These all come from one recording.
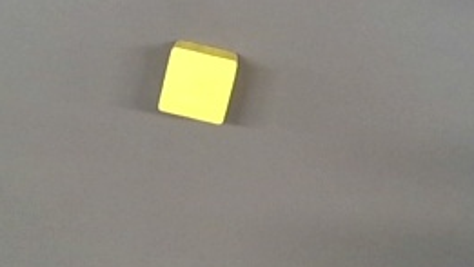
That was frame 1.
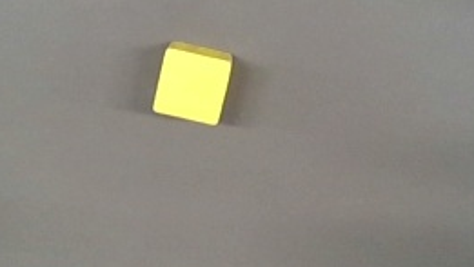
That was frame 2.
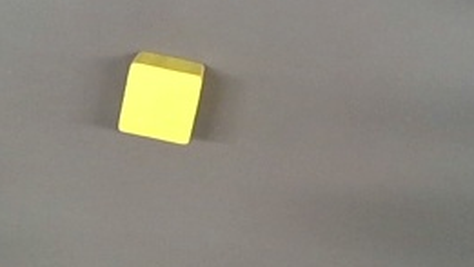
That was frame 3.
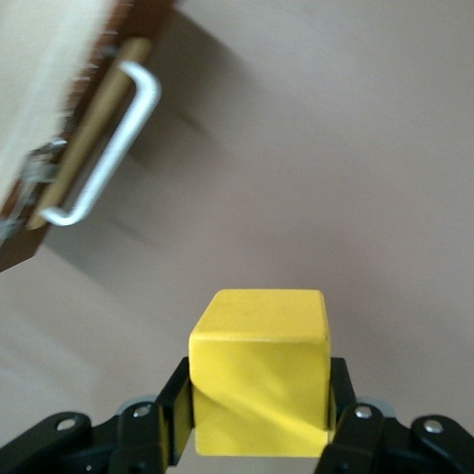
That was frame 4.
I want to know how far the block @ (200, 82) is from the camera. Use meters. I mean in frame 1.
0.517 metres
